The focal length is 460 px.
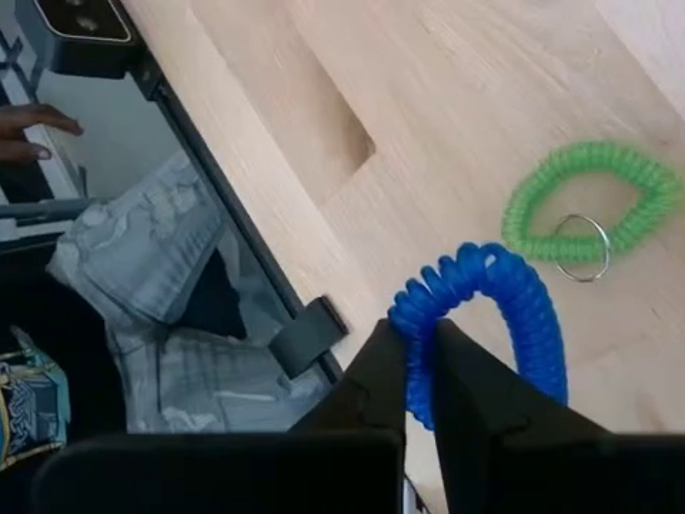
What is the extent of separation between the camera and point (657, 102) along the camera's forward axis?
0.446 feet

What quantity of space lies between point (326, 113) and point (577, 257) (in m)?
0.121

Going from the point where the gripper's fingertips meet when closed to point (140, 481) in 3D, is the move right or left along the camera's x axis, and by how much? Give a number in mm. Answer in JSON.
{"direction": "left", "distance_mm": 32}

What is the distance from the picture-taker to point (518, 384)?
0.228ft

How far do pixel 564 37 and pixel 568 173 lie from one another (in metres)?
0.044

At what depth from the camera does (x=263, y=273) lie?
0.251 m

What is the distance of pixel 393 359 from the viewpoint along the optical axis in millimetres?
81

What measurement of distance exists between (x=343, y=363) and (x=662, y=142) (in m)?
0.171

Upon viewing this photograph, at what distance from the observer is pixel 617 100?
14.2 cm

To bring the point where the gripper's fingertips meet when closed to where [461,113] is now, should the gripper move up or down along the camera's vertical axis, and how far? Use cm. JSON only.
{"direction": "up", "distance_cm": 7.3}

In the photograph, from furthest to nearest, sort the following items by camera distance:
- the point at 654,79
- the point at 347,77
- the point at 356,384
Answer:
the point at 347,77 > the point at 654,79 > the point at 356,384

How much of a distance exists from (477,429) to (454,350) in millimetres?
22

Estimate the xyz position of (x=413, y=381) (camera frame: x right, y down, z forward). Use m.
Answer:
(0.014, 0.025, 0.092)

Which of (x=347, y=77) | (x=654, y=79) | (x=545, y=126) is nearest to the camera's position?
(x=654, y=79)

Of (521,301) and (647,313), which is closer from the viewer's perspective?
(521,301)

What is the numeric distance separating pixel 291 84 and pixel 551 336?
0.168 meters

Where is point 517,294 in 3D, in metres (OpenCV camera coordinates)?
(0.035, 0.008, 0.090)

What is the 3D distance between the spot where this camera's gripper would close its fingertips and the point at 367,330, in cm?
11.9

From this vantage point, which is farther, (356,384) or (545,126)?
(545,126)

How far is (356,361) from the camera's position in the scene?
81 millimetres

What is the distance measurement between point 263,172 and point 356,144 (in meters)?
0.058

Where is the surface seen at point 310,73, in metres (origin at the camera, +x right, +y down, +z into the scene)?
(-0.014, -0.082, 0.205)

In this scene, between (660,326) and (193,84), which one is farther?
(193,84)

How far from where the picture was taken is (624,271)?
154mm

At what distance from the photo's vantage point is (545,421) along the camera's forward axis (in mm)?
59

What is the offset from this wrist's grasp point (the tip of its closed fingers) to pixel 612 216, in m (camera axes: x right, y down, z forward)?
(0.075, -0.032, 0.042)

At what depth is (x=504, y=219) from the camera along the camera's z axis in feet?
0.551
